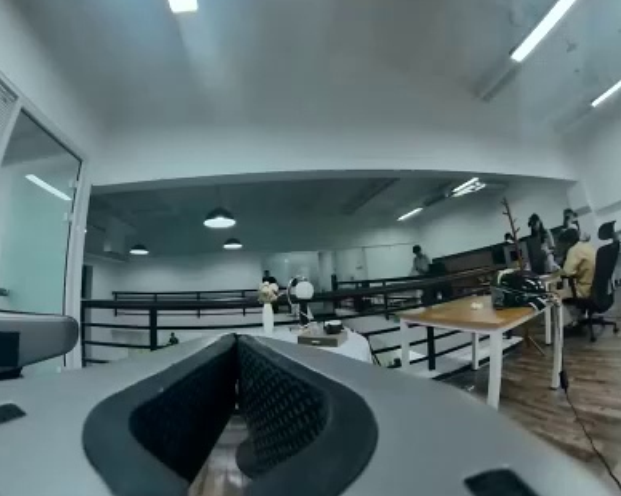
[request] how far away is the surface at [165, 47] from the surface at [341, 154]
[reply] 2.21 m
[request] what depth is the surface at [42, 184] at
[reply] 1.19 m
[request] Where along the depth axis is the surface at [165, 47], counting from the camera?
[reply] 1.70 m
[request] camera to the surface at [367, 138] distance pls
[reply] 2.54 m
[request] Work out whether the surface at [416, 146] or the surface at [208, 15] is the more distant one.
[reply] the surface at [416, 146]
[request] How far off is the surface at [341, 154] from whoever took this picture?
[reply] 2.41 m
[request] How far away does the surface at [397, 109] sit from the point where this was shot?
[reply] 2.76 m
